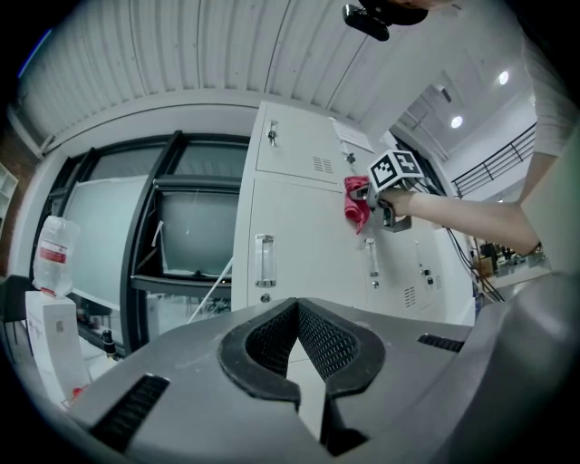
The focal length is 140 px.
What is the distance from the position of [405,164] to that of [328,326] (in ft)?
0.992

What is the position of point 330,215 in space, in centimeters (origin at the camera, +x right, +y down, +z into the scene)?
(10.0, -4.3, 35.9)

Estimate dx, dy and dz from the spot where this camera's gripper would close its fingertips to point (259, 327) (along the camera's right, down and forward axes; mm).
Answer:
(-27, 1, -44)

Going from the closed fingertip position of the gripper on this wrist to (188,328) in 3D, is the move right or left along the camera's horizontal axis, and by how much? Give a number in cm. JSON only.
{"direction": "left", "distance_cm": 6.7}

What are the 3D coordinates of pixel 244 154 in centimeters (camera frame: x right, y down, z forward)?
(-53.7, -84.9, 135.2)

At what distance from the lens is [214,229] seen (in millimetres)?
1062

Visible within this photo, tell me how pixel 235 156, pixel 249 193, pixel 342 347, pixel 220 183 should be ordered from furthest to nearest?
pixel 235 156
pixel 220 183
pixel 249 193
pixel 342 347

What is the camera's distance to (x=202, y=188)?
38.43 inches

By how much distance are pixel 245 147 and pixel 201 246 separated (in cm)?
114.5

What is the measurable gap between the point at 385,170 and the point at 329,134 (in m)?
0.404

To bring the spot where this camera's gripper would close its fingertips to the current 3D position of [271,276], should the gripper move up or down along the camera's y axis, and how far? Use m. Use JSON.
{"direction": "down", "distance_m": 0.040}

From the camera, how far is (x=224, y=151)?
1296 millimetres

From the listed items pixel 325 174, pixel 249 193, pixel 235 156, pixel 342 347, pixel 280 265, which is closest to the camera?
pixel 342 347

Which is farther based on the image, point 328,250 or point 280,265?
point 328,250

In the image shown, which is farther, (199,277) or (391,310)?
(199,277)

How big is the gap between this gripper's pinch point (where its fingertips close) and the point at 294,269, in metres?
0.179

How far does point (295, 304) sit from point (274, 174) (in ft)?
1.088

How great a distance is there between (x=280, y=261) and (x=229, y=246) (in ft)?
3.129

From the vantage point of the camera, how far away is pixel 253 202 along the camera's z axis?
308 millimetres

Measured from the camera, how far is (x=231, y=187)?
1027 mm

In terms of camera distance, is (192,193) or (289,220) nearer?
(289,220)

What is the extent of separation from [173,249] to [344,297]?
1.342m

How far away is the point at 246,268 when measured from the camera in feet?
0.851

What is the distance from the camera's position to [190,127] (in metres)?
1.032

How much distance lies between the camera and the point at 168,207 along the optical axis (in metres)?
0.954

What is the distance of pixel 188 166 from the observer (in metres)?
1.154

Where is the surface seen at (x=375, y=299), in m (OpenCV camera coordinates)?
(0.225, 0.186, 0.317)
